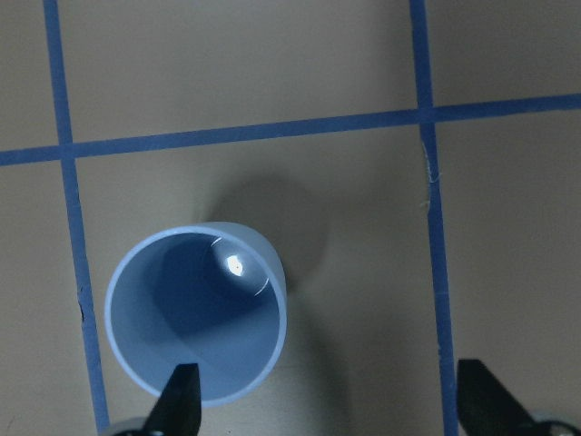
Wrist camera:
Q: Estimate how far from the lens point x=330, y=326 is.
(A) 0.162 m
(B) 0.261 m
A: B
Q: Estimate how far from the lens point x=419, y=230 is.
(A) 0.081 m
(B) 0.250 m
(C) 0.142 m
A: B
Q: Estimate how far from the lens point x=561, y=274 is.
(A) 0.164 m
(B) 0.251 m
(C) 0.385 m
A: B
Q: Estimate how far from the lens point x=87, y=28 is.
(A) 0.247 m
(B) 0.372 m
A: A
